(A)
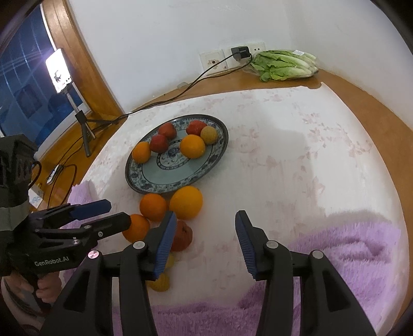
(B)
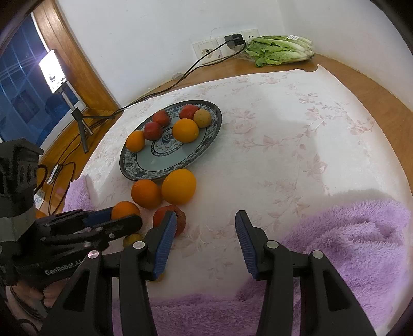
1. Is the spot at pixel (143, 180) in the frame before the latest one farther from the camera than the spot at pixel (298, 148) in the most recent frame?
Yes
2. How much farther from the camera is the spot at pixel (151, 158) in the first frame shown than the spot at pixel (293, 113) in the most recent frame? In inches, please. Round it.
3
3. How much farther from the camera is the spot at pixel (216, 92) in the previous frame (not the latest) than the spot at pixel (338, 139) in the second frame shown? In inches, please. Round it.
10
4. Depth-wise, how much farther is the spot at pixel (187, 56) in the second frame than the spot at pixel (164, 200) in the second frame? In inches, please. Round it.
10
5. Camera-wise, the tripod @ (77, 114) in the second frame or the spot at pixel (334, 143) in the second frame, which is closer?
spot at pixel (334, 143) in the second frame
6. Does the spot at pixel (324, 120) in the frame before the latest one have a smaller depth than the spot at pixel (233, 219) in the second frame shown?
No
